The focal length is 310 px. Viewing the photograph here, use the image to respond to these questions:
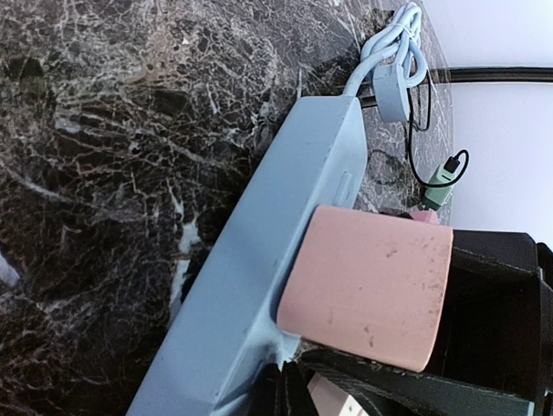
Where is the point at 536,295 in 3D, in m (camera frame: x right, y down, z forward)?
(0.098, 0.033, 0.087)

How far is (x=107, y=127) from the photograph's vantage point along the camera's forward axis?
0.076 m

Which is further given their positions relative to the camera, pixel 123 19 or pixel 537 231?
pixel 537 231

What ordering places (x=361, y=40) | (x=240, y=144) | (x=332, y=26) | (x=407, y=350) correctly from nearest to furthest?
(x=407, y=350)
(x=240, y=144)
(x=332, y=26)
(x=361, y=40)

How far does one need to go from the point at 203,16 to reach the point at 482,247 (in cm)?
13.0

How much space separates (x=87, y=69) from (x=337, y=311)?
0.093 metres

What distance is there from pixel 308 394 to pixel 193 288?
0.152 ft

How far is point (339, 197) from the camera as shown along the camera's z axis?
0.387ft

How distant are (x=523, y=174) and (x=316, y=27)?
71.4 cm

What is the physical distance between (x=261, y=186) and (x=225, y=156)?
0.019 metres

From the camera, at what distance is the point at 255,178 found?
109mm

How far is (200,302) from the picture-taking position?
3.44 inches

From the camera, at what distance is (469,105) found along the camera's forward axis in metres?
0.672

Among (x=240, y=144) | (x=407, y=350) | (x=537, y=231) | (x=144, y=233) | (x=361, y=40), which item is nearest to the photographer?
(x=407, y=350)

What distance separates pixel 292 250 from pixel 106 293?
0.056 m

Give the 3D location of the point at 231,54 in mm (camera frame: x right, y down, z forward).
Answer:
(-17, -59, 109)

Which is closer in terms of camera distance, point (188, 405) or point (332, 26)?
point (188, 405)

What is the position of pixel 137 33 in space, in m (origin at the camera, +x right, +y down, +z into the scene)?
(-0.042, -0.053, 0.079)

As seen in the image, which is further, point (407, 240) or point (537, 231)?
point (537, 231)

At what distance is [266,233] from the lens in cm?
9.4

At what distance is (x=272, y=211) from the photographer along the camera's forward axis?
98 mm

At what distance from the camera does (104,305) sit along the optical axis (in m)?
0.078

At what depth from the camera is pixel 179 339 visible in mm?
82
